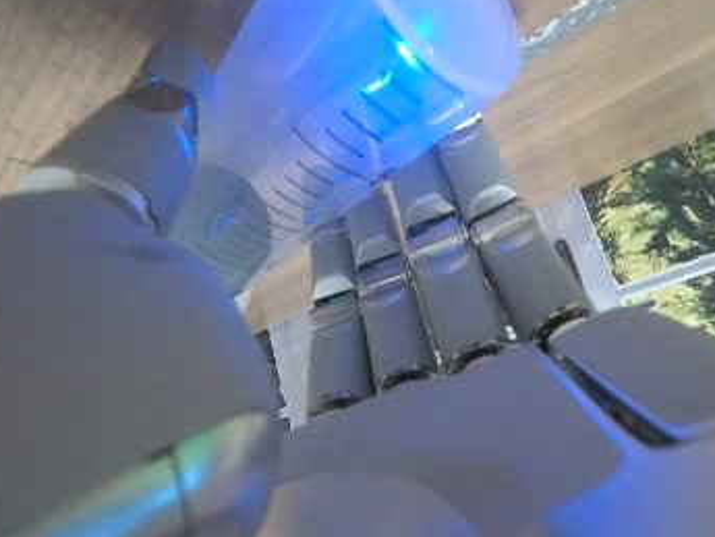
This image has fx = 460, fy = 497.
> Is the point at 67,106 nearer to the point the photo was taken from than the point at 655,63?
yes
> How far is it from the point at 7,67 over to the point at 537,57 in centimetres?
17.7 centimetres
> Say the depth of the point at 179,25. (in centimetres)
12.7 centimetres
